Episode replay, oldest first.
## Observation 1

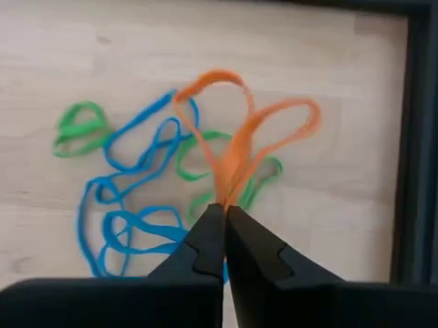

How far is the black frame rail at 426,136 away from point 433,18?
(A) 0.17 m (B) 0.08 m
(B)
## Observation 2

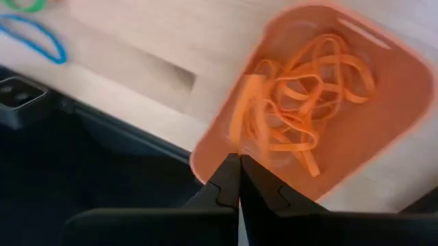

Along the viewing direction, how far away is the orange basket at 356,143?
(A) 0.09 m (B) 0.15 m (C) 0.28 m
(B)
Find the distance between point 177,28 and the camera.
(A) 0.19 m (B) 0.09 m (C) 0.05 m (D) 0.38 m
(A)
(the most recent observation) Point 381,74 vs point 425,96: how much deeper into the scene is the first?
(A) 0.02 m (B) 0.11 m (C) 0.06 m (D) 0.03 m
(D)
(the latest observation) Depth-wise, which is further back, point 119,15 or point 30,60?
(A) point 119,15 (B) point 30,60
(B)
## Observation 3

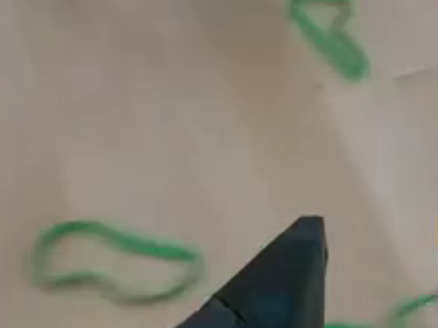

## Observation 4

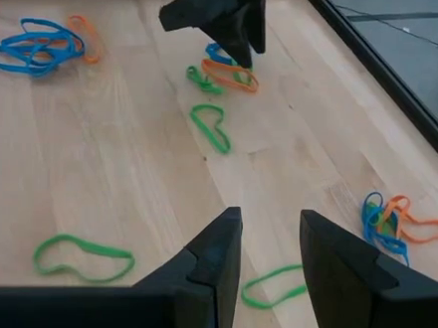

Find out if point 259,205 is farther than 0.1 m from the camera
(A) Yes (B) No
(A)
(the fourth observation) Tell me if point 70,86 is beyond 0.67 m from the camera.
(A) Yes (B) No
(B)
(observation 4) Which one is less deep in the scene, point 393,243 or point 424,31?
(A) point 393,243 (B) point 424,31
(A)
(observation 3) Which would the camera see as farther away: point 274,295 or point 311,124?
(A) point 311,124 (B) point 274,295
(A)
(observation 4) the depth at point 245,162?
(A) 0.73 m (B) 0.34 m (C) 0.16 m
(B)
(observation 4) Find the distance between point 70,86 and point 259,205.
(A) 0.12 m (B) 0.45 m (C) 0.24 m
(C)
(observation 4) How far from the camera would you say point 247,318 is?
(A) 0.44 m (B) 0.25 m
(B)
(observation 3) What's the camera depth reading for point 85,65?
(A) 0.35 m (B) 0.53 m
(A)
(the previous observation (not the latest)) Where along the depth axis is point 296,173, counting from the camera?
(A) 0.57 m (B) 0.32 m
(B)
